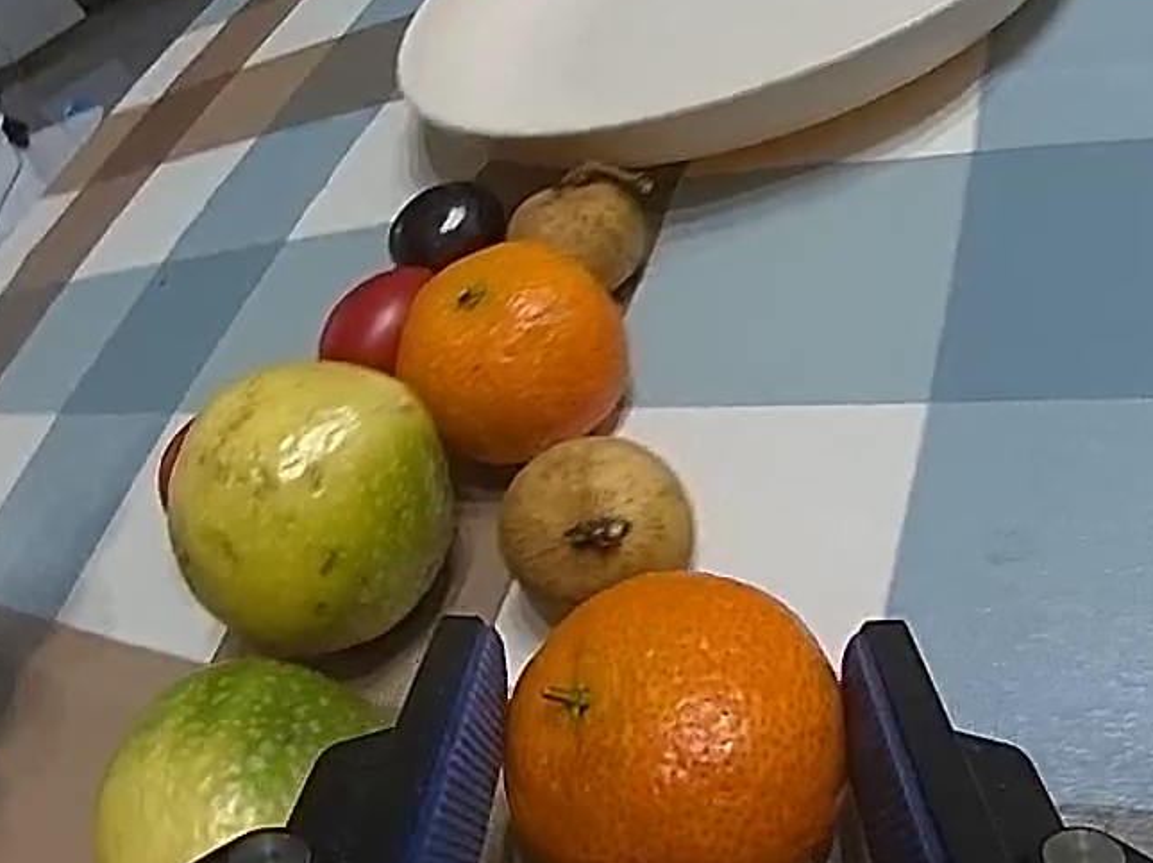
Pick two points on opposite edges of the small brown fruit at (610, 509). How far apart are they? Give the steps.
Actual size ≈ 3.1 cm
Endpoints: (502, 546), (679, 486)
Size in pixels = √((679 - 502)² + (546 - 486)²) = 187 px
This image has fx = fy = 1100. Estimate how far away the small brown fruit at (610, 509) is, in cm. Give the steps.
Depth = focal length × actual size / size in pixels = 1100 × 3.1 / 187 = 18.2 cm
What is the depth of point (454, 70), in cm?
32.5
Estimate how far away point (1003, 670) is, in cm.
15.4
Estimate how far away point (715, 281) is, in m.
0.240
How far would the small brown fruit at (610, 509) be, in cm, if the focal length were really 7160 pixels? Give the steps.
Depth = focal length × actual size / size in pixels = 7160 × 3.1 / 187 = 118.7 cm
